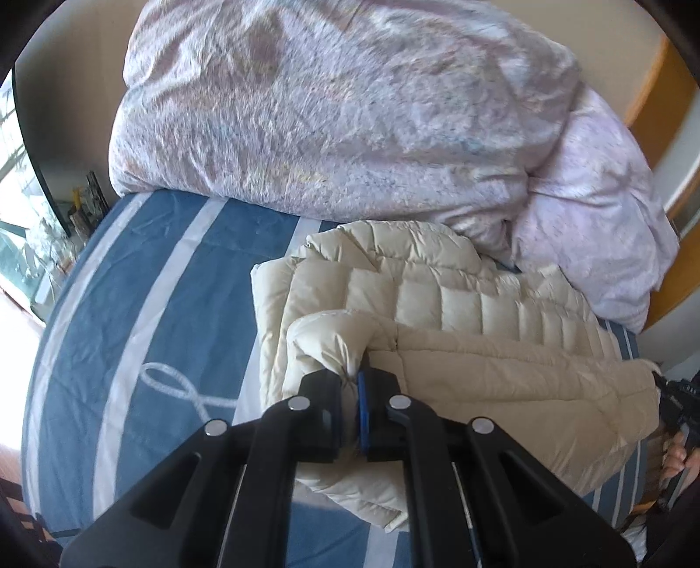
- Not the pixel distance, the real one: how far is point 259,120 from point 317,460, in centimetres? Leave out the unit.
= 30.4
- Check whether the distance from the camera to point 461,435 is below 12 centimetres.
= yes
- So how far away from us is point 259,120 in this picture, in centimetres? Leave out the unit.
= 24.3
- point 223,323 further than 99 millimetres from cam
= yes
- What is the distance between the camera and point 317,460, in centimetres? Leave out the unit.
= 7.3
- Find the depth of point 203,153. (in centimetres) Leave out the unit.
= 25.7
